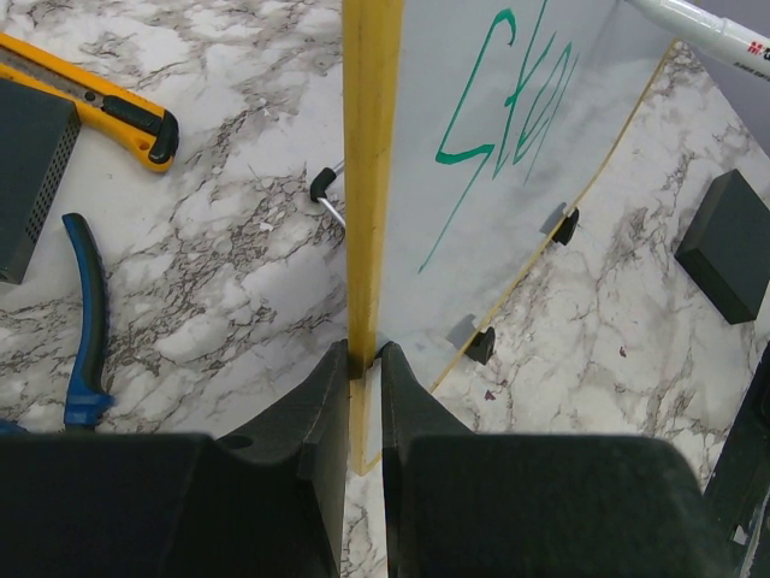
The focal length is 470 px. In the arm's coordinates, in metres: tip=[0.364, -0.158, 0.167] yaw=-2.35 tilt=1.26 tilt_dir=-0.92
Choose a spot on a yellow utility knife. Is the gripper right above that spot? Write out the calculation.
Yellow utility knife: at (92, 96)
Where the gripper would land: (367, 354)
Offset right in the image ≈ -0.125 m
Offset up in the image ≈ 0.165 m
Image right, in the arm's axes = (cos(yaw), sin(yaw)) = (cos(-2.35), sin(-2.35)) = (-0.703, -0.711)
Image up, in the arm's axes = (-sin(yaw), cos(yaw)) = (0.711, -0.703)
Move = offset right × image right + offset up × image up = -0.125 × (-0.703, -0.711) + 0.165 × (0.711, -0.703) = (0.205, -0.027) m
New position = tip + move = (0.364, -0.158) + (0.205, -0.027) = (0.569, -0.185) m
Distance to move = √(0.205² + (-0.027)²) = 0.207 m
Lined up (within 0.02 m)? 0.207 ≥ 0.02, so no
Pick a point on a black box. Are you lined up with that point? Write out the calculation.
Black box: at (29, 170)
Where the gripper would land: (367, 354)
Offset right in the image ≈ -0.141 m
Offset up in the image ≈ 0.108 m
Image right, in the arm's axes = (cos(yaw), sin(yaw)) = (cos(-2.35), sin(-2.35)) = (-0.703, -0.711)
Image up, in the arm's axes = (-sin(yaw), cos(yaw)) = (0.711, -0.703)
Move = offset right × image right + offset up × image up = -0.141 × (-0.703, -0.711) + 0.108 × (0.711, -0.703) = (0.176, 0.024) m
New position = tip + move = (0.364, -0.158) + (0.176, 0.024) = (0.540, -0.134) m
Distance to move = √(0.176² + 0.024²) = 0.178 m
Lined up (within 0.02 m)? 0.178 ≥ 0.02, so no
